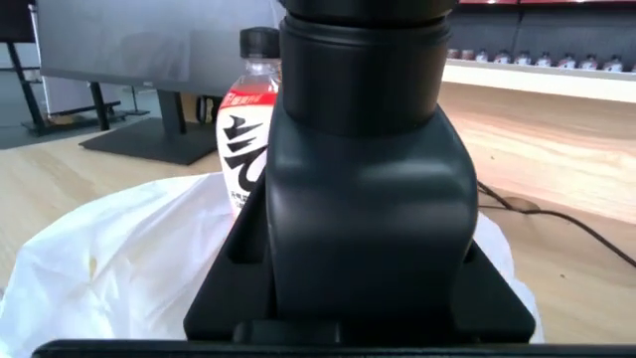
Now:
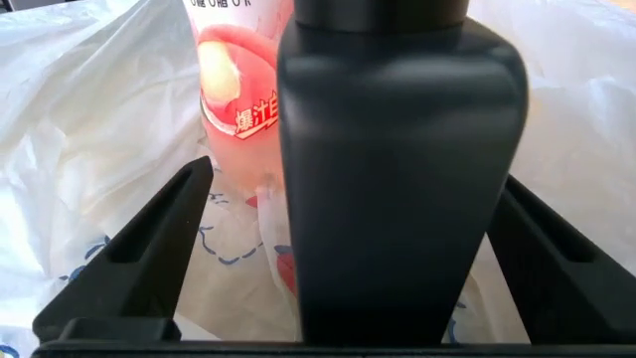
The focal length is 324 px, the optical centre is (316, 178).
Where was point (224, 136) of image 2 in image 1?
hidden
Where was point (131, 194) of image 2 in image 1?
[173, 308]
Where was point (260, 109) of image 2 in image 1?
hidden
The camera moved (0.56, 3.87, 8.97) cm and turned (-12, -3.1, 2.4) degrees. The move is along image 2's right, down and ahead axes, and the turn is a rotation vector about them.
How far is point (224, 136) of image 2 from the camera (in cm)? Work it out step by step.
In image 1: hidden, so can't triangulate
Depth ~ 15.0 cm
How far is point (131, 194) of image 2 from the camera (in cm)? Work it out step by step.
In image 1: (173, 308)
Lens distortion: small
Without the rotation = (173, 308) rotated by (12, 3.1, -2.4) degrees = (205, 237)
Shift in x = 205 - 131 = 74 px
Pixels from centre = 205 - 316 = -111 px
Depth = (focal length * move right - pixels from centre * move ahead) / shift = (324 * 0.56 - (-111) * 8.97) / 74 = (181.44 - (-995.67)) / 74 = 1177.11 / 74 = 15.9 cm
